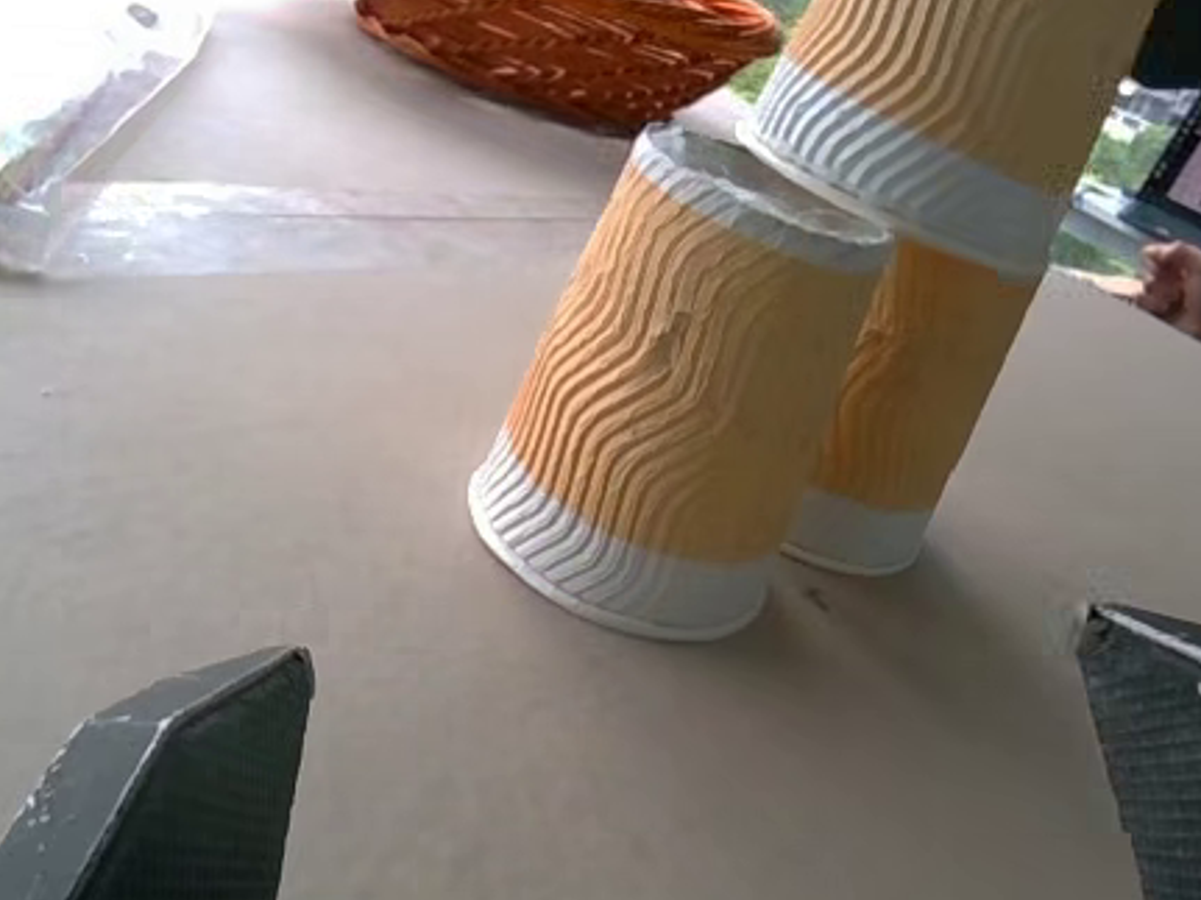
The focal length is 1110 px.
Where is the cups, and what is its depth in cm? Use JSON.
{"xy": [667, 385], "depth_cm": 20.6}
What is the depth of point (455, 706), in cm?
18.7
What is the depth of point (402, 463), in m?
0.245
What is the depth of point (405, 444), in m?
0.252
